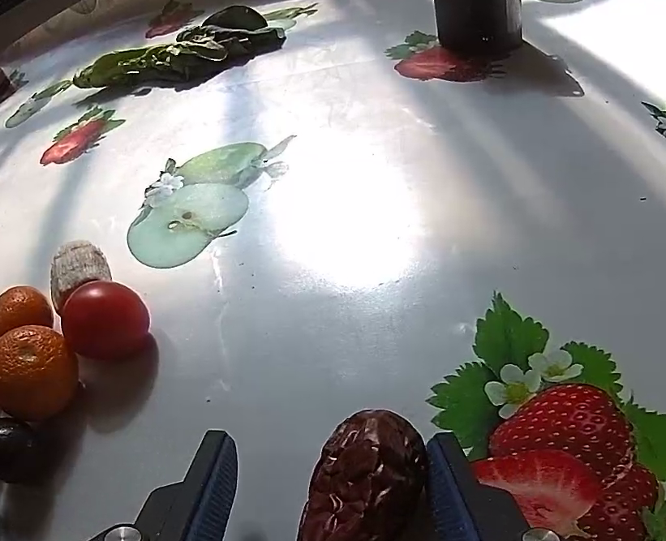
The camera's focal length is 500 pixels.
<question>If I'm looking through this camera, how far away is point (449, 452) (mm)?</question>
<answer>105 mm.</answer>
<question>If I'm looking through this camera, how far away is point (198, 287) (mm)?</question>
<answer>189 mm.</answer>
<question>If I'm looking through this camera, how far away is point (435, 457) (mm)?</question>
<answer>108 mm.</answer>
